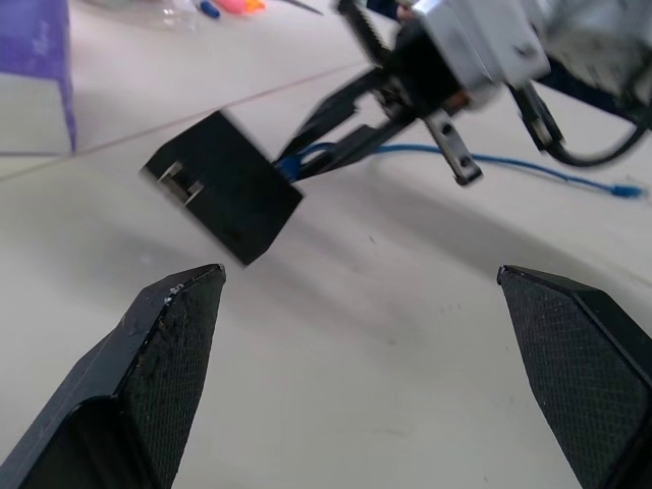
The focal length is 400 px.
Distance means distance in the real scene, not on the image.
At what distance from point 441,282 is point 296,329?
99mm

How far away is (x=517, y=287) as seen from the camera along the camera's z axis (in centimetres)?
9.2

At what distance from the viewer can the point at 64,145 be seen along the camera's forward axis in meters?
0.238

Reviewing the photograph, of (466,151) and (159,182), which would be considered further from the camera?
(466,151)

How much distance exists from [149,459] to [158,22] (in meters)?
0.490

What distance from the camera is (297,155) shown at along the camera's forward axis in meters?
0.234

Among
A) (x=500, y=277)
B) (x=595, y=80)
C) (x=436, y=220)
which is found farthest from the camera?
(x=436, y=220)

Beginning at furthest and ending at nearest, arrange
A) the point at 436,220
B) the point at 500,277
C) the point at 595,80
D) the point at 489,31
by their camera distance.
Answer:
the point at 436,220, the point at 595,80, the point at 489,31, the point at 500,277

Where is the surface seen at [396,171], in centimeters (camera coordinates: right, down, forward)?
(5.6, -6.2, 32.8)

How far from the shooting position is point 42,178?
226 mm

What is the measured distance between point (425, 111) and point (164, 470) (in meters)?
0.182

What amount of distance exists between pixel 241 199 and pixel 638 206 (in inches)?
15.79

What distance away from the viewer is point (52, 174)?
0.230 metres

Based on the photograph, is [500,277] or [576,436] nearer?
[576,436]

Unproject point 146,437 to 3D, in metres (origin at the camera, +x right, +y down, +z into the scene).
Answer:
(-0.028, 0.029, 0.061)

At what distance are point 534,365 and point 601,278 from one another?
0.252 meters

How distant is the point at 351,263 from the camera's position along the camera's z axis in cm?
23.5

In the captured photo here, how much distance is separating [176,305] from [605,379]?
0.241 feet

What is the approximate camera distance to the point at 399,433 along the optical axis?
0.166 meters

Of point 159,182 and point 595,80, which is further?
point 595,80

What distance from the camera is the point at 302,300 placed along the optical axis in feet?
0.671

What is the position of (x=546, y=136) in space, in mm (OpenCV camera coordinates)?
(127, -65, 232)

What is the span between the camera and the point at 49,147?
0.776 feet
